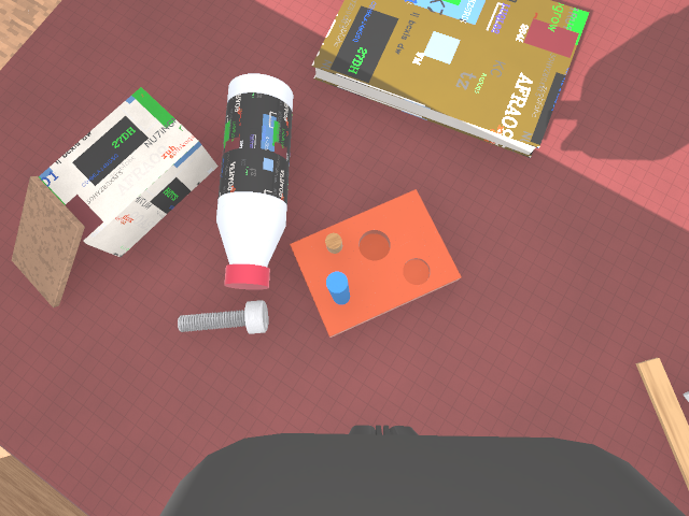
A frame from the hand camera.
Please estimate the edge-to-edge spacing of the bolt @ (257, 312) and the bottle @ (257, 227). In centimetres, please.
0.8
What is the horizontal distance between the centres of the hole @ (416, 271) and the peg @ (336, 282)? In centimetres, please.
5.6
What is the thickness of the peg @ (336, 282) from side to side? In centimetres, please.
1.2
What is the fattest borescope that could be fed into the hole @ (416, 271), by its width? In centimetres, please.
1.9
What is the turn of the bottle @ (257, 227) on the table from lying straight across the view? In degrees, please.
89
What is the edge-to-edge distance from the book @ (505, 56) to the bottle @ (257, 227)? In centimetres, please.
3.2
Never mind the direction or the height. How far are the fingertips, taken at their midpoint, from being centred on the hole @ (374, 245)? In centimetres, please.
9.6
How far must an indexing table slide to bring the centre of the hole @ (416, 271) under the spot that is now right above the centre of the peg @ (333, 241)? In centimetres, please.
6.1
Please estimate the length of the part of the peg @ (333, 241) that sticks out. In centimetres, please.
1.4
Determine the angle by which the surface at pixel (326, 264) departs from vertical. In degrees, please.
90
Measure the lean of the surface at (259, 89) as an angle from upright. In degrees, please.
78
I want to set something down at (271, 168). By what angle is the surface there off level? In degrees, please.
42
